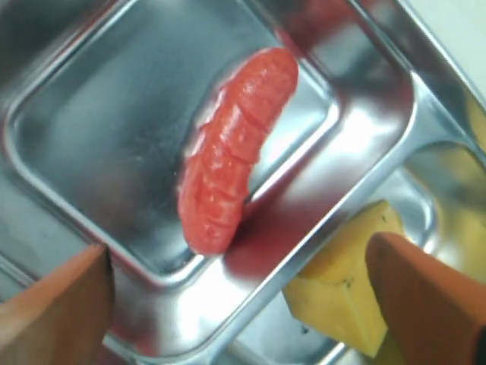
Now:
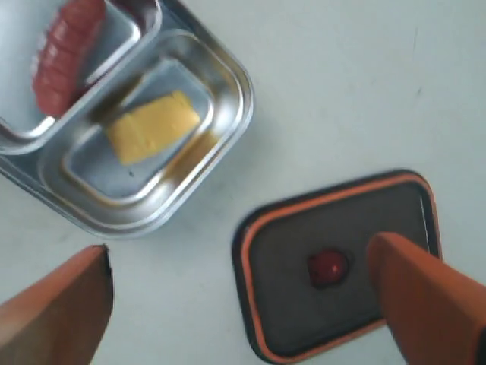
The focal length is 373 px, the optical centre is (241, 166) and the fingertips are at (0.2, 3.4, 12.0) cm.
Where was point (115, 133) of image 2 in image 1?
[296, 286]
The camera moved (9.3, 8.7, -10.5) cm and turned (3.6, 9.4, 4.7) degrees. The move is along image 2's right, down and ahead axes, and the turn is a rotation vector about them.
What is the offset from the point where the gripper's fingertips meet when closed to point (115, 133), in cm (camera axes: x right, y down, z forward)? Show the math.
Same point in image 1: (296, 286)
Lens distortion: small
Without the rotation = (296, 286) rotated by (-3.6, -9.4, -4.7) degrees = (246, 308)
Parallax in y = 308 - 133 = 175 px
Pixels from centre = 308 - 166 = 142 px
Depth = (focal length × move down - pixels from centre × move ahead) / parallax = (373 × 8.7 - 142 × (-10.5)) / 175 = (3245.1 - (-1491)) / 175 = 4736.1 / 175 = 27.1 cm
Right of the camera = (x - centre x) × depth / focal length = (115 - 241) × 27.1 / 373 = -9.2 cm
Down from the camera = (y - centre y) × depth / focal length = (133 - 166) × 27.1 / 373 = -2.4 cm
From the fingertips = (right, down, depth) - fingertips = (-9.2, -2.4, 27.1) - (0.2, 3.4, 12.0) = (-9.4, -5.8, 15.1) cm
Would the fingertips close on that exact spot? no
